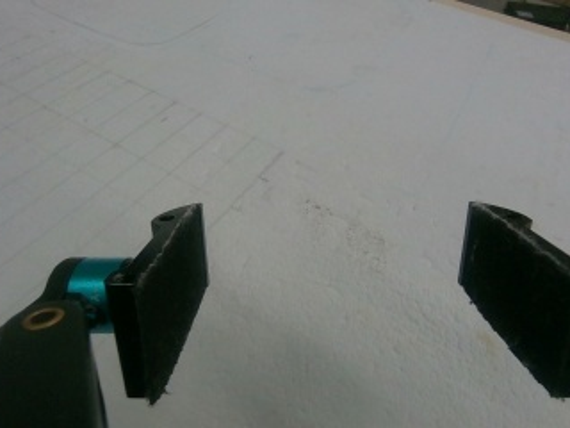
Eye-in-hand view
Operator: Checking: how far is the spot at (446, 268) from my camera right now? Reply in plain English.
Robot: The spot at (446, 268) is at a depth of 17.3 centimeters.
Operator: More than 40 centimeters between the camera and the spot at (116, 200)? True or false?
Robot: false
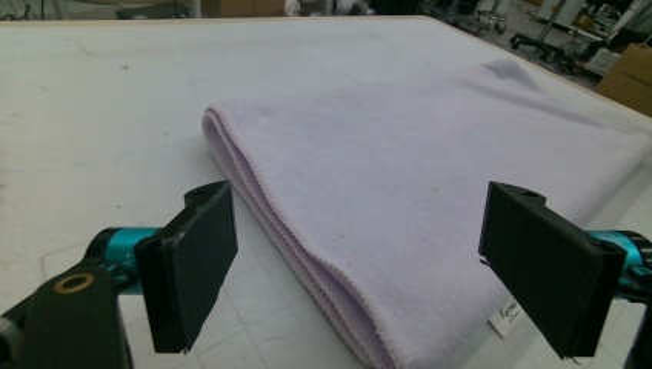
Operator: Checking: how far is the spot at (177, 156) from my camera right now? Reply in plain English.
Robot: The spot at (177, 156) is at a depth of 20.3 centimeters.
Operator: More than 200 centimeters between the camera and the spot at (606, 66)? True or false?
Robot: true
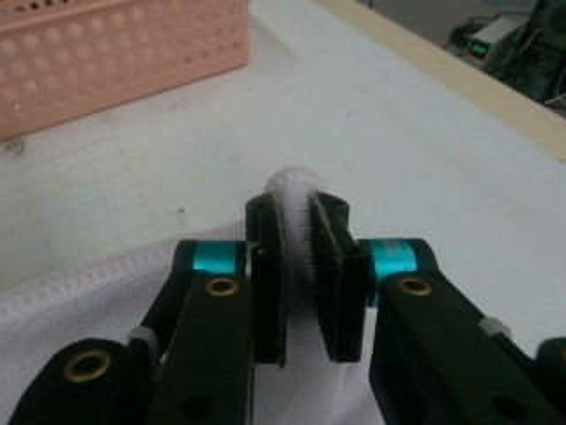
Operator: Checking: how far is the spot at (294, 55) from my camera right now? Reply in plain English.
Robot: The spot at (294, 55) is at a depth of 37.0 centimeters.
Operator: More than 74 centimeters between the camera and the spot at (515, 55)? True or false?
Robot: true
